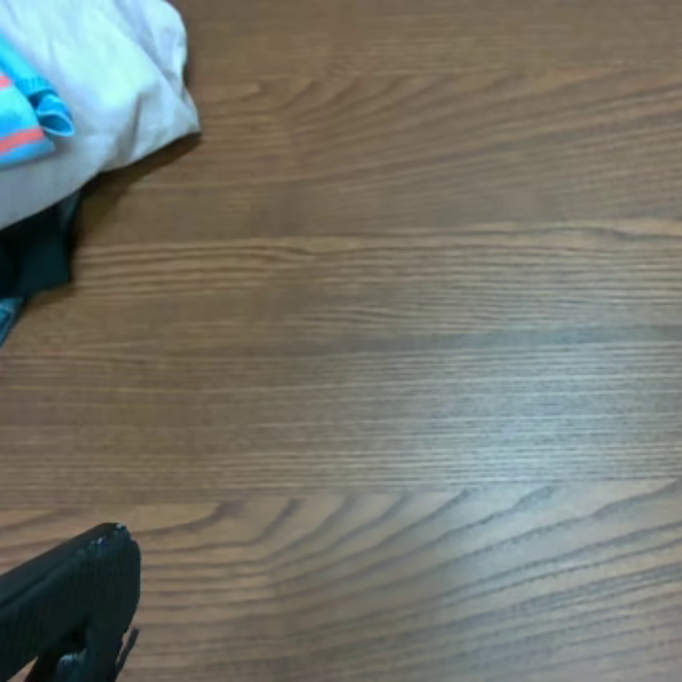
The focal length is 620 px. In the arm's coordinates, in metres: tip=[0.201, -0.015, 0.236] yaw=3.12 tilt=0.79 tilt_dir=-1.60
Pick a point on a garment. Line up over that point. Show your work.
Garment: at (105, 46)
Going straight down, the gripper lands at: (424, 557)
Offset right in the picture ≈ -0.190 m
Offset up in the picture ≈ 0.276 m
Picture right, in the arm's axes = (cos(yaw), sin(yaw)) = (cos(3.12), sin(3.12)) = (-1.000, 0.022)
Picture up, in the arm's axes = (-sin(yaw), cos(yaw)) = (-0.022, -1.000)
Move = offset right × picture right + offset up × picture up = -0.190 × (-1.000, 0.022) + 0.276 × (-0.022, -1.000) = (0.184, -0.280) m
New position = tip + move = (0.201, -0.015) + (0.184, -0.280) = (0.385, -0.295) m
Length of the move = √(0.184² + (-0.280)²) = 0.335 m
Lined up to begin with (within 0.02 m)? 0.335 ≥ 0.02, so no
